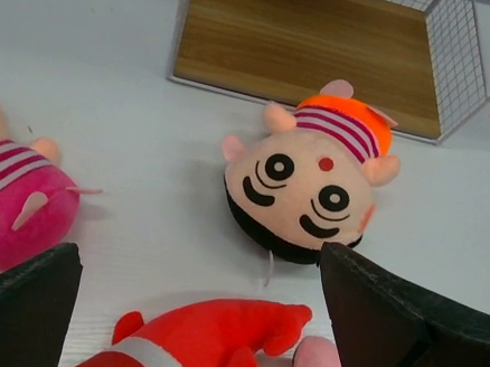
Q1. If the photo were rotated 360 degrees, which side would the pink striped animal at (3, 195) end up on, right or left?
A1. left

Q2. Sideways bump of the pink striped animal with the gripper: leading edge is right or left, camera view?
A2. left

